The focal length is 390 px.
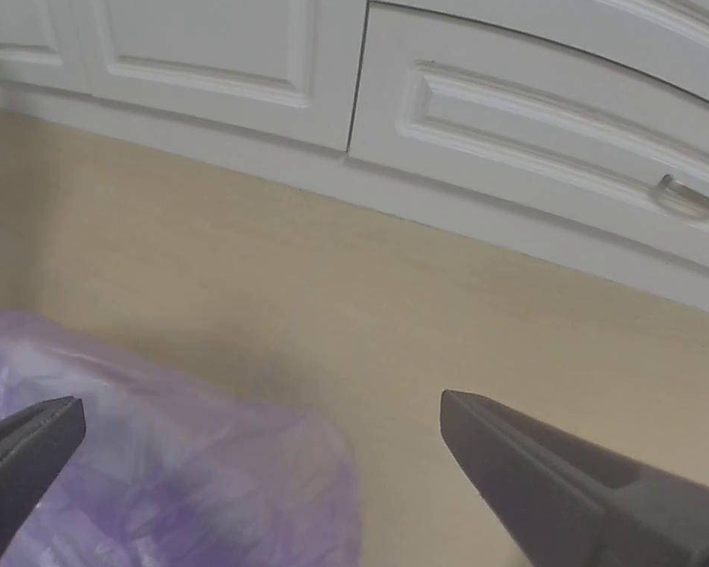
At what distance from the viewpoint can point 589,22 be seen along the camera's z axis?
0.275 metres

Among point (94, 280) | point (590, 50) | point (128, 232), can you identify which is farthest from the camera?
point (128, 232)

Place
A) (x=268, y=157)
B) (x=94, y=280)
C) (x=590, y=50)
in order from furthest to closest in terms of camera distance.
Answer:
1. (x=268, y=157)
2. (x=94, y=280)
3. (x=590, y=50)

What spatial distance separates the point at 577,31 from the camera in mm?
284

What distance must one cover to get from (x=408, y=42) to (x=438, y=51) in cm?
3.0

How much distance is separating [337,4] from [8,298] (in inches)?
18.84

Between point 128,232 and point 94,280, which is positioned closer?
point 94,280

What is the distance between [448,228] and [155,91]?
432mm

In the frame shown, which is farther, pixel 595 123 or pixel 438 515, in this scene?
pixel 595 123

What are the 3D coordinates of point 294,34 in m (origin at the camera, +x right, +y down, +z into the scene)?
(-0.051, -0.252, 0.342)

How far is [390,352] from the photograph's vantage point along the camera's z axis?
1.313 feet

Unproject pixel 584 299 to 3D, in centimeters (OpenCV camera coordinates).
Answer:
(29.3, 2.8, 48.5)

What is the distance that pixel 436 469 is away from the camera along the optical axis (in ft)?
1.107

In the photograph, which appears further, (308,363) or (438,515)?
(308,363)

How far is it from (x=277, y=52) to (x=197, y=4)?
10.8cm

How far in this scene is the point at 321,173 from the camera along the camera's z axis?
0.490 meters

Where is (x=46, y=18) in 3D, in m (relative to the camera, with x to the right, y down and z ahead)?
(-0.424, -0.368, 0.351)

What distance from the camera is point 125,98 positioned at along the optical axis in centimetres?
44.3

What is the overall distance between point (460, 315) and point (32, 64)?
2.406 feet

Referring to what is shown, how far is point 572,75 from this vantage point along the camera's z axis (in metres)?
0.318

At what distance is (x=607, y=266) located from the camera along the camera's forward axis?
492 millimetres

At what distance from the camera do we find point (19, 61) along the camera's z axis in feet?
1.359

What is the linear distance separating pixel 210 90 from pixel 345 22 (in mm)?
192
